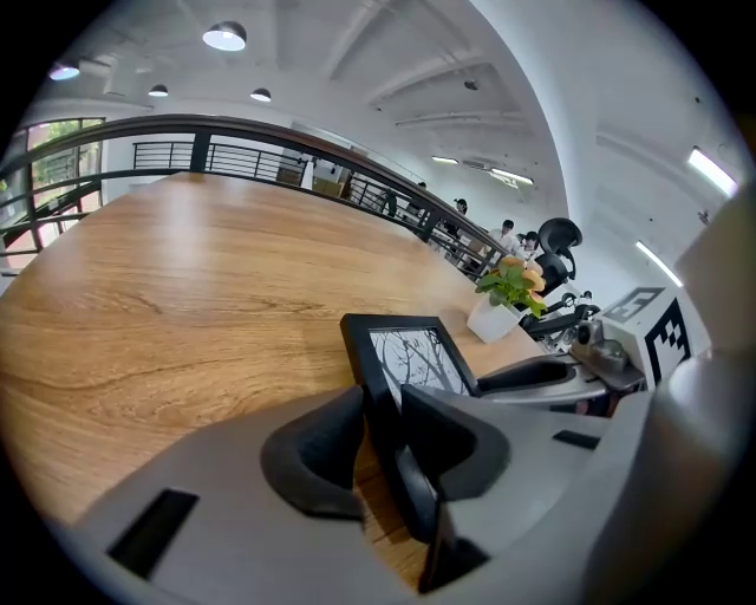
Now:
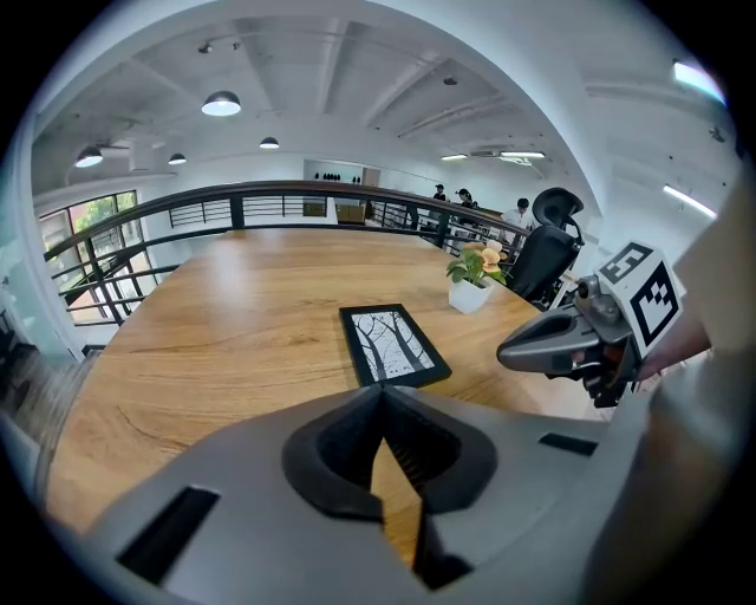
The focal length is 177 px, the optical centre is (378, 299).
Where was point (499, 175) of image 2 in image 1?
[482, 189]
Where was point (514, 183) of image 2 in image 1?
[495, 201]
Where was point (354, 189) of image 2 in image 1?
[346, 155]
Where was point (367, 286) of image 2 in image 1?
[368, 285]
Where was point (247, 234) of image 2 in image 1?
[202, 179]
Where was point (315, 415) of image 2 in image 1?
on the gripper
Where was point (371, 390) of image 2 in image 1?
on the gripper
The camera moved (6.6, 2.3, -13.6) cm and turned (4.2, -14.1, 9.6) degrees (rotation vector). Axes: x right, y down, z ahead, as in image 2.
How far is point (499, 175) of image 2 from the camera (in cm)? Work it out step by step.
Same point in image 1: (482, 189)
Lens distortion: too large to triangulate
Estimated depth: about 384.9 cm
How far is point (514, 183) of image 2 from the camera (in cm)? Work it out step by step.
Same point in image 1: (495, 201)
Lens distortion: too large to triangulate
Estimated depth: about 355.2 cm
